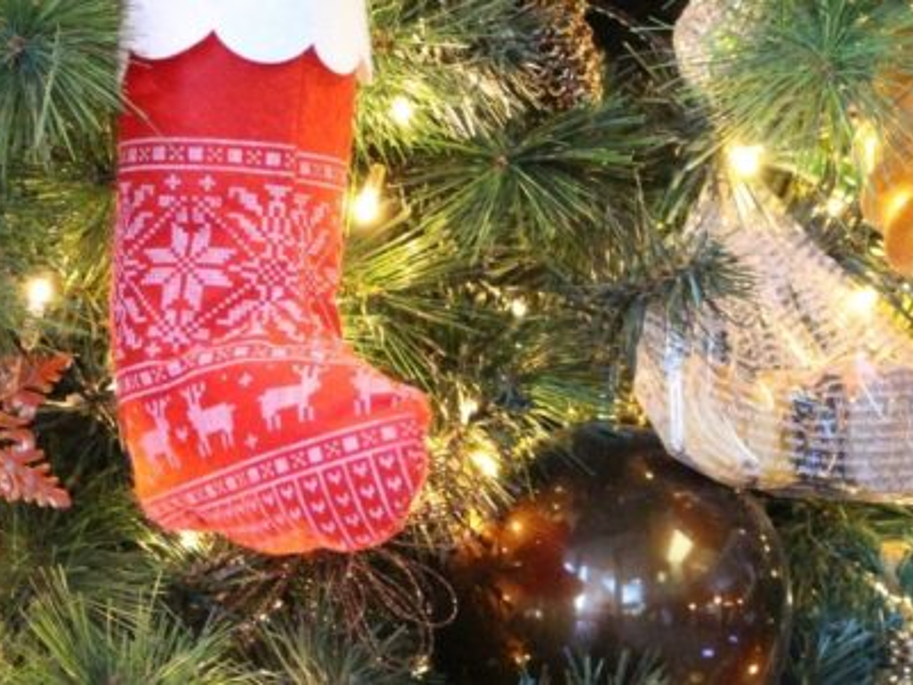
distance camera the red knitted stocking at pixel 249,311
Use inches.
~69.6in
